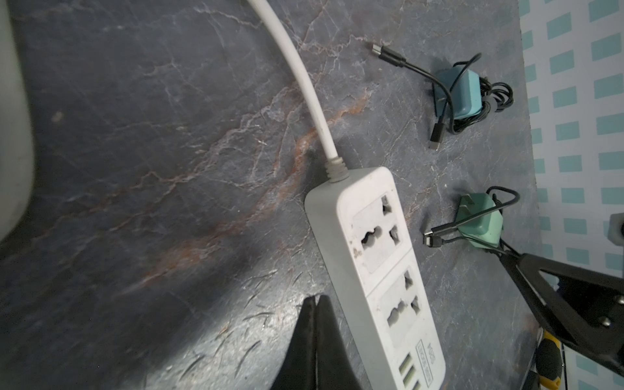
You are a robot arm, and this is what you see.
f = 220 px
(1) I want to know how far pixel column 108, row 318 is from the camera.
A: 8.3 centimetres B: 5.4 centimetres C: 12.5 centimetres
Solution: A
(2) I want to know how far pixel column 234, row 96 is from the camera.
A: 11.0 centimetres B: 18.0 centimetres C: 6.8 centimetres
Solution: A
(3) I want to know how far pixel column 245, row 118 is from the camera.
A: 7.9 centimetres B: 11.3 centimetres
Solution: B
(4) I want to know how far pixel column 343, row 12 is from the camera.
A: 15.3 centimetres B: 23.5 centimetres
Solution: A
(5) I want to know how far pixel column 369, row 272 is from the camera.
A: 11.9 centimetres B: 7.5 centimetres C: 4.8 centimetres
Solution: A
(6) I want to know how far pixel column 428, row 27 is from the camera.
A: 7.9 centimetres B: 21.6 centimetres C: 13.1 centimetres
Solution: B
